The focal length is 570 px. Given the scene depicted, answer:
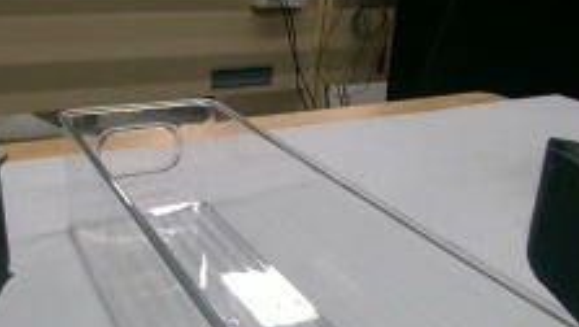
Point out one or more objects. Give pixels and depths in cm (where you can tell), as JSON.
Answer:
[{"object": "wooden bench", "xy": [177, 37], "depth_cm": 156.2}, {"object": "clear plastic tray", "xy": [268, 297]}]

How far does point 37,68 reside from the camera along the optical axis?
138.7cm

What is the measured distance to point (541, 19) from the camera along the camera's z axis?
1.627 meters

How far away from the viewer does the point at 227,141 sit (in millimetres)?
332

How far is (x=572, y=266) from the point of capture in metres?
0.094

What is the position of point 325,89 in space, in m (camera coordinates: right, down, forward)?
(0.116, -0.251, 1.925)

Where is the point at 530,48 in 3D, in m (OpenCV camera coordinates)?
(0.672, -0.329, 1.678)

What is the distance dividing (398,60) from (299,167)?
4.856 ft

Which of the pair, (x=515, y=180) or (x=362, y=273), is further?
(x=515, y=180)

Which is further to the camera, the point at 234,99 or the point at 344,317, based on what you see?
the point at 234,99

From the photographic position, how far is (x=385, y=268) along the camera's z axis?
0.783 feet

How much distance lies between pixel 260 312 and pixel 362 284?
0.056m

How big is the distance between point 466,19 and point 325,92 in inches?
19.95

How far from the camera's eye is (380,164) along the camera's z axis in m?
0.486

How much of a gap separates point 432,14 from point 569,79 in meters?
0.389

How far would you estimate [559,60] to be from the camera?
5.247 feet

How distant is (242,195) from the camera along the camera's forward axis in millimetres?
330
